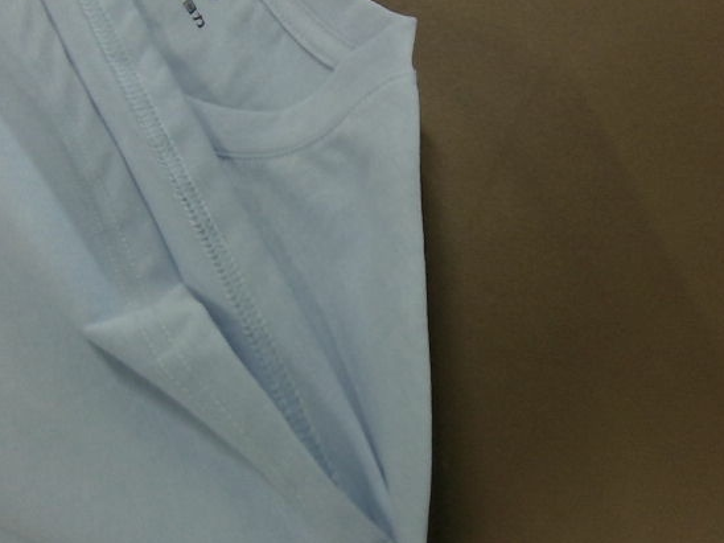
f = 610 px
depth to the point at x=340, y=50: 22.4cm
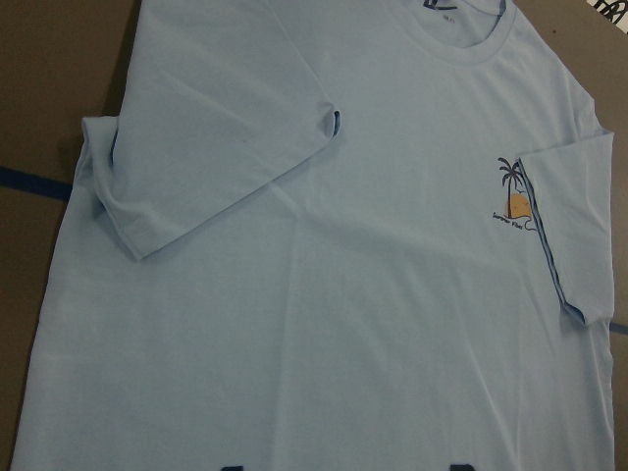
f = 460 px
depth to the point at x=15, y=374: 22.5cm
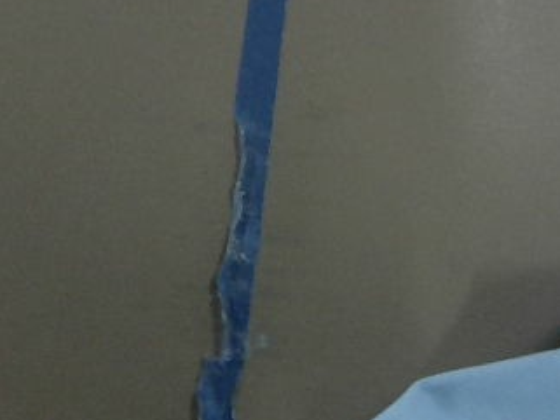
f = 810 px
depth to the point at x=482, y=283: 20.2cm
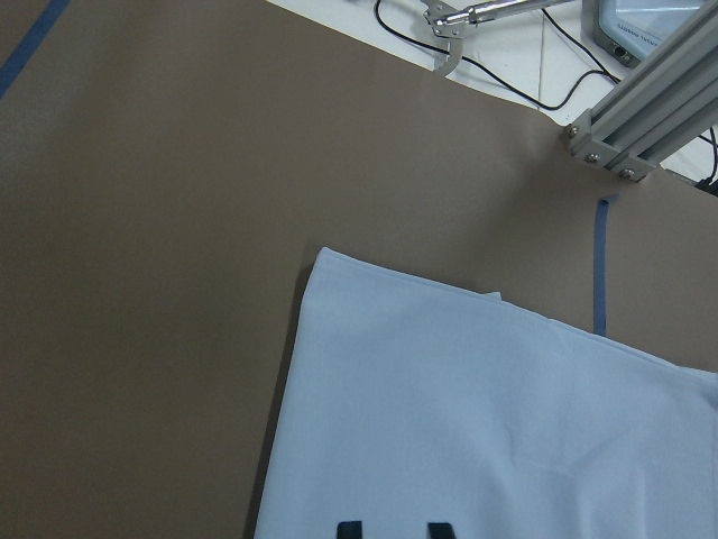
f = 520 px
depth to the point at x=37, y=188: 27.5cm
